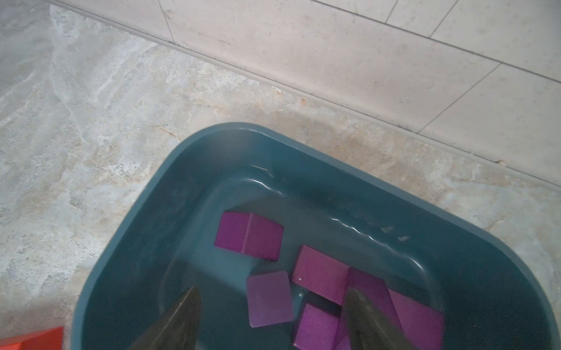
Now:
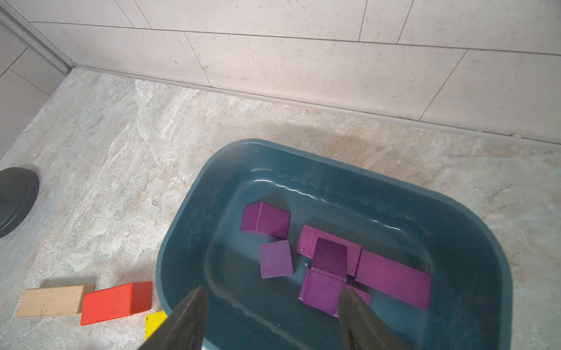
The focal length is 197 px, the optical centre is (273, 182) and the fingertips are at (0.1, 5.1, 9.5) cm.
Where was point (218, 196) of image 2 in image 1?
[186, 198]
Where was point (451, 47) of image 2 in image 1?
[486, 56]
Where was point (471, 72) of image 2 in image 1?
[491, 91]
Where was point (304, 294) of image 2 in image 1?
[300, 340]
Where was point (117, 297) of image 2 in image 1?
out of view
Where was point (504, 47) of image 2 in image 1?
[538, 69]
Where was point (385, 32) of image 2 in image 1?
[421, 19]
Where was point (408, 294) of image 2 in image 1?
[420, 338]
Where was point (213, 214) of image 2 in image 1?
[177, 223]
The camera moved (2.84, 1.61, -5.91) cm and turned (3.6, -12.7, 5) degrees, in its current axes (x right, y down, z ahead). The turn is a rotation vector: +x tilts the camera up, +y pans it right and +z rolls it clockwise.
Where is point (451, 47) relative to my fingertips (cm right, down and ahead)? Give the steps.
Same point in image 1: (486, 56)
Lens distortion: small
With the camera's turn undone = (486, 56) rotated by (-3.6, 12.7, -5) degrees = (580, 10)
Parallax in x = 580 − 451 = 129 px
Pixels from centre = 580 − 273 = 307 px
Depth = (focal length × move right − pixels from centre × move ahead) / parallax = (197 × 2.84 − 307 × (-5.91)) / 129 = (559.48 − (-1814.37)) / 129 = 2373.85 / 129 = 18.4 cm
Right of the camera ≈ 16.7 cm
Down from the camera ≈ -11.9 cm
From the fingertips = (right, down, depth) − fingertips = (16.7, -11.9, 18.4) − (0.1, 5.1, 9.5) = (16.6, -17.0, 8.9) cm
Is that point where the fingertips would close? no
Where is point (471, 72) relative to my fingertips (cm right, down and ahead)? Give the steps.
Same point in image 1: (491, 91)
Lens distortion: small
With the camera's turn undone = (491, 91) rotated by (-3.6, 12.7, -5) degrees = (597, 51)
Parallax in x = 597 − 471 = 126 px
Pixels from centre = 597 − 273 = 324 px
Depth = (focal length × move right − pixels from centre × move ahead) / parallax = (197 × 2.84 − 324 × (-5.91)) / 126 = (559.48 − (-1914.84)) / 126 = 2474.32 / 126 = 19.6 cm
Right of the camera ≈ 19.8 cm
Down from the camera ≈ -10.3 cm
From the fingertips = (right, down, depth) − fingertips = (19.8, -10.3, 19.6) − (0.1, 5.1, 9.5) = (19.7, -15.4, 10.1) cm
Is that point where the fingertips would close? no
